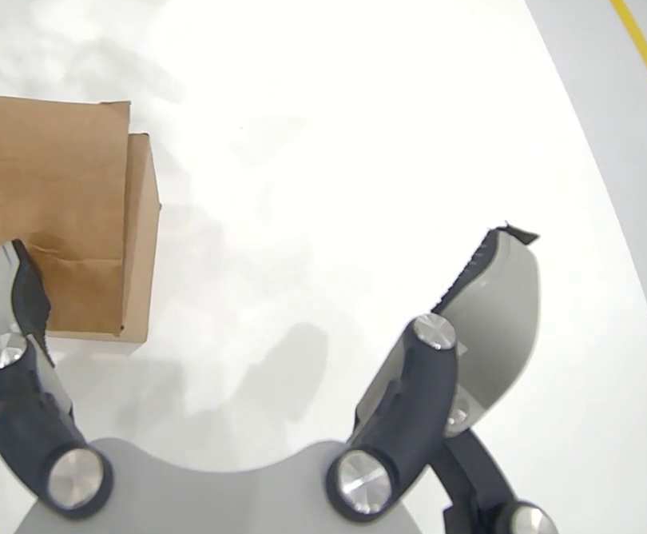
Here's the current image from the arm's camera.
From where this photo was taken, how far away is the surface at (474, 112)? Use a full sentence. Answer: The surface at (474, 112) is at a depth of 31.0 centimetres.
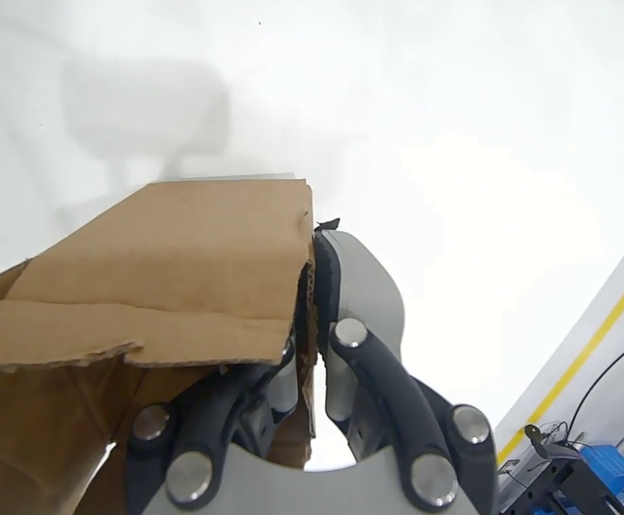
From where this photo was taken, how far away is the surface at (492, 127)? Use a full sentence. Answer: The surface at (492, 127) is at a depth of 19.0 centimetres.
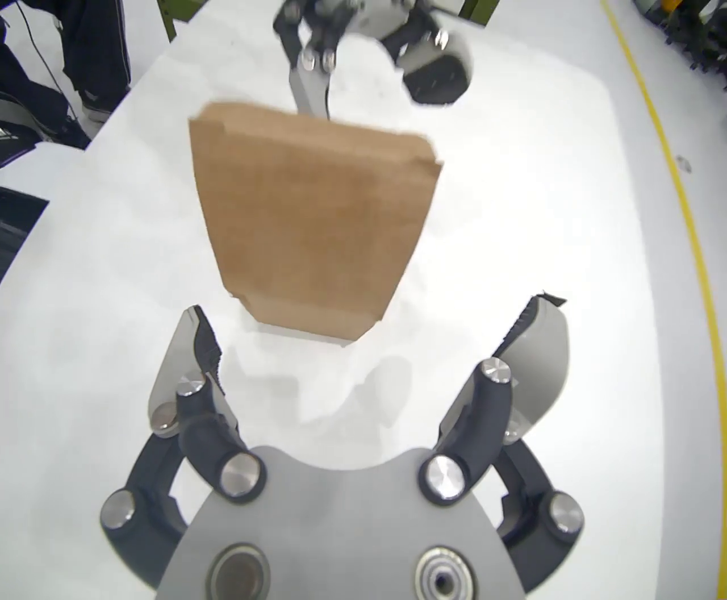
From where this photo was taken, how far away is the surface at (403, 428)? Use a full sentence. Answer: The surface at (403, 428) is at a depth of 20.5 centimetres.
